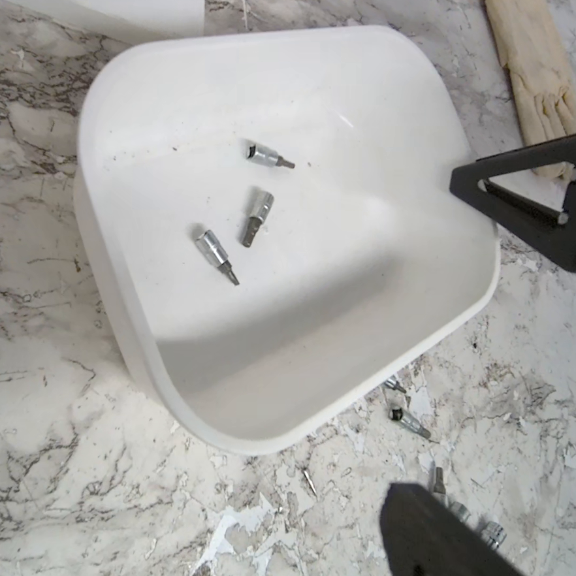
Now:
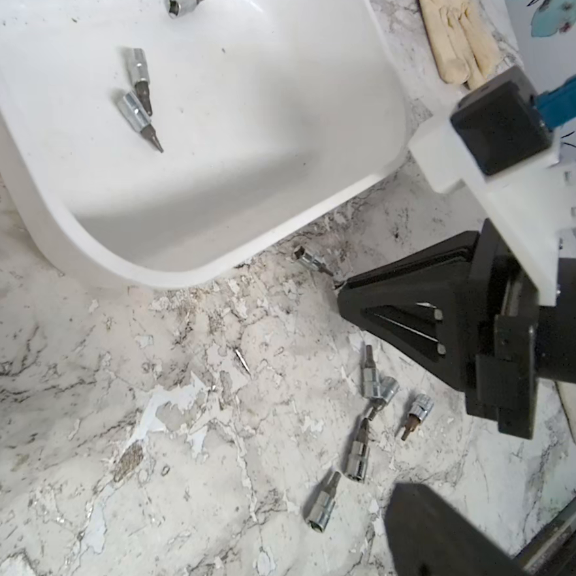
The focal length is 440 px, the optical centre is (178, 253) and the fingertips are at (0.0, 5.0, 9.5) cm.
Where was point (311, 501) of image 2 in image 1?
out of view
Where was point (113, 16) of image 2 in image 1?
[208, 141]
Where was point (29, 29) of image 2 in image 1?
[135, 161]
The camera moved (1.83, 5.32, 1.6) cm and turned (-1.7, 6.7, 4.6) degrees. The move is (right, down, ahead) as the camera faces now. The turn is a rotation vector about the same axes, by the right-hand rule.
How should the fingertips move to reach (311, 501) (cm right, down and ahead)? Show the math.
Match in image 1: out of view, so can't triangulate
Depth ~ 25.2 cm
Right of the camera ~ 7.6 cm
Down from the camera ~ 13.3 cm
From the fingertips = (right, down, depth) - fingertips = (7.6, 13.3, 25.2) - (0.0, 5.0, 9.5) = (7.6, 8.3, 15.7) cm
Between the fingers? no
